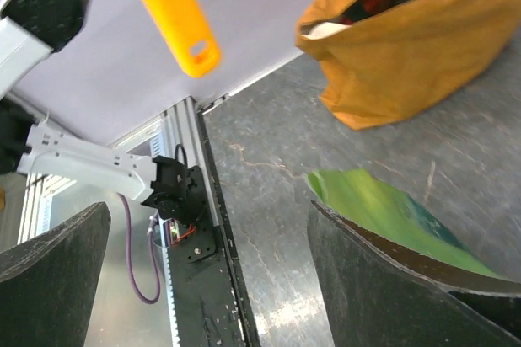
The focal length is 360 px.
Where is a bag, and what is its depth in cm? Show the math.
Position in the image: (400, 58)
Opposite edges: (298, 47), (503, 47)
Size in the image = 503 - 298 = 205 px
True size ≈ 27.4 cm
Depth = focal length × true size / size in the image = 360 × 27.4 / 205 = 48.1 cm
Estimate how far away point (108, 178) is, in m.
0.547
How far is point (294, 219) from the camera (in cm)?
59.6
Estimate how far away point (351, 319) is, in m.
0.103
